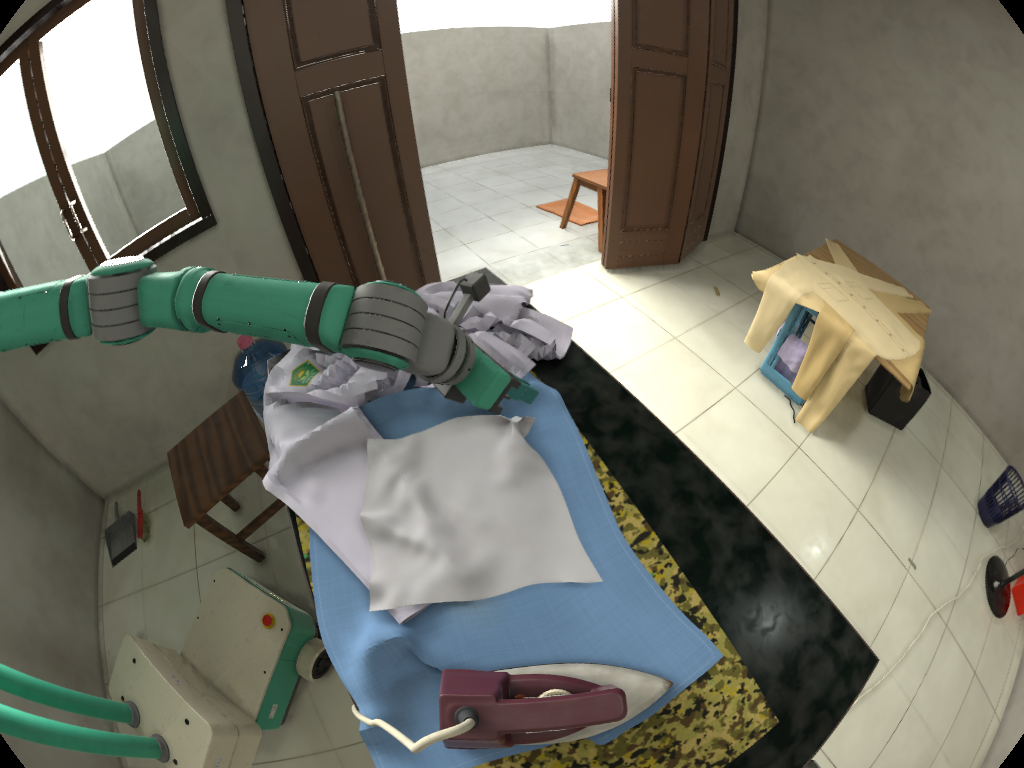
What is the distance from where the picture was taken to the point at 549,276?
2.14 m

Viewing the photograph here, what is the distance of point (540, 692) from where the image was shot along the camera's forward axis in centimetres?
29.5

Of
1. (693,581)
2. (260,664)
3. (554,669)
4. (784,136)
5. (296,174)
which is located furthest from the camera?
(784,136)

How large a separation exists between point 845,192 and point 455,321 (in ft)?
9.49

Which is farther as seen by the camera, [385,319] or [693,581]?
[693,581]

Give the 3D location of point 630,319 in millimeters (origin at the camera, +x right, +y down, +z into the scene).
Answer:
(606, -330, 1829)

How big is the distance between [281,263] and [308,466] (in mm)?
1024

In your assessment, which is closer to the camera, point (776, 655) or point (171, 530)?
point (776, 655)

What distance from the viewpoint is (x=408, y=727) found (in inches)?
11.72

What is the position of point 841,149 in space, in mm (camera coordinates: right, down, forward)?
(2200, -1566, 1436)

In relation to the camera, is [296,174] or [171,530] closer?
[296,174]

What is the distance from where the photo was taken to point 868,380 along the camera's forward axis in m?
1.44

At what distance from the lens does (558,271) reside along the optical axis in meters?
2.17

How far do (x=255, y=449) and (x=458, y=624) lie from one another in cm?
86.4

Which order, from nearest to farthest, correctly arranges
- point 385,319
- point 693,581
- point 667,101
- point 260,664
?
1. point 385,319
2. point 693,581
3. point 260,664
4. point 667,101

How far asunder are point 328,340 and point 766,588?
24.31 inches

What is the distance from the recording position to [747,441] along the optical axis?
1.29m

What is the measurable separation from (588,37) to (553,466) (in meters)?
5.22

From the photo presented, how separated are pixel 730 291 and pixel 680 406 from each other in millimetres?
1092

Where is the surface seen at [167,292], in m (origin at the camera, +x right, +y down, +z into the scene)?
(-0.385, -0.102, 0.282)

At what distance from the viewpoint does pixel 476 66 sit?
11.818ft

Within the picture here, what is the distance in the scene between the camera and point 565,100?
4163mm

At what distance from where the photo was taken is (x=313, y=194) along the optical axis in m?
1.09
